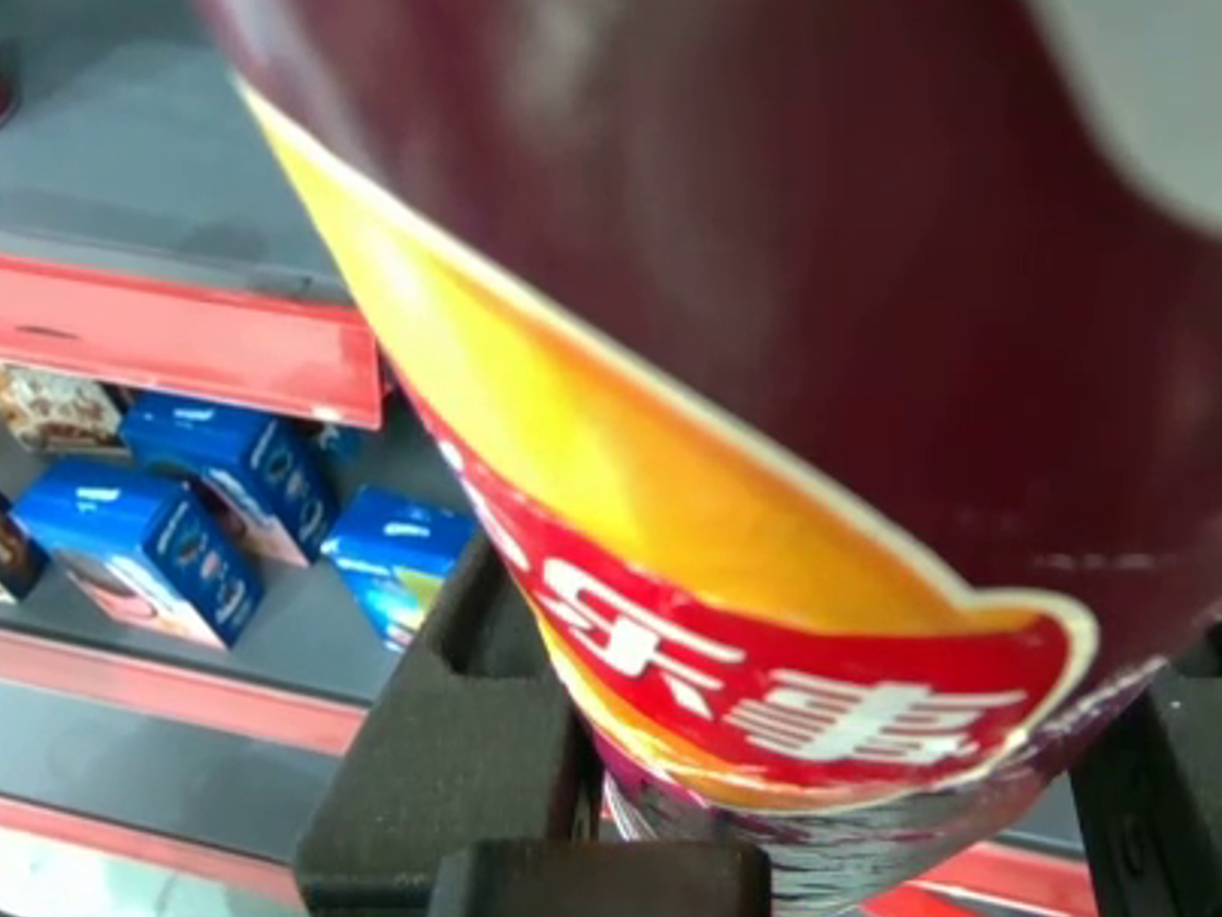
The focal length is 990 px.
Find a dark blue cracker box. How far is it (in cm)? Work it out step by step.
Position in the image: (122, 525)
Edges: (59, 460), (237, 638)
Span in pixels = sqrt((237 - 59)**2 + (638 - 460)**2) = 252 px
Real span ~ 16.2 cm
Distance = focal length * real span / span in pixels = 990 * 16.2 / 252 = 63.6 cm
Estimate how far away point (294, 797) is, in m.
0.994
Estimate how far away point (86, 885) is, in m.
1.032
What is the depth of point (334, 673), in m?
0.671
